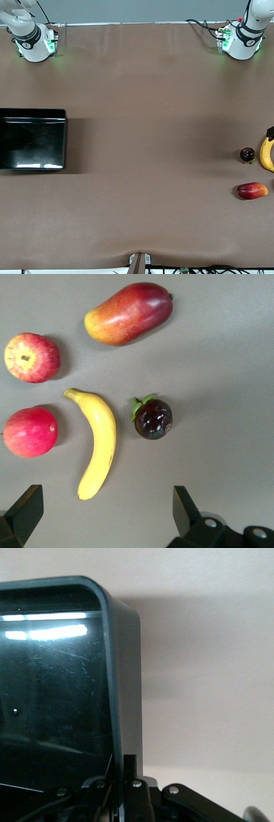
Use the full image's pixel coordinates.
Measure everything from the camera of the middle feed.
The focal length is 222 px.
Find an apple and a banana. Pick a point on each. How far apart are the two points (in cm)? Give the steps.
Apple: at (31, 358), depth: about 29.2 cm
Banana: at (99, 439), depth: about 34.2 cm
Gap across the image: about 14.2 cm
Depth gap = 34.2 - 29.2 = 5.0 cm
Distance = sqrt(gap across the image^2 + depth gap^2) = sqrt(14.2^2 + 5.0^2) = 15.1 cm
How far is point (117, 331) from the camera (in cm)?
29.1
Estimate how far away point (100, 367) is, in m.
0.353
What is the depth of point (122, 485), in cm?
40.1
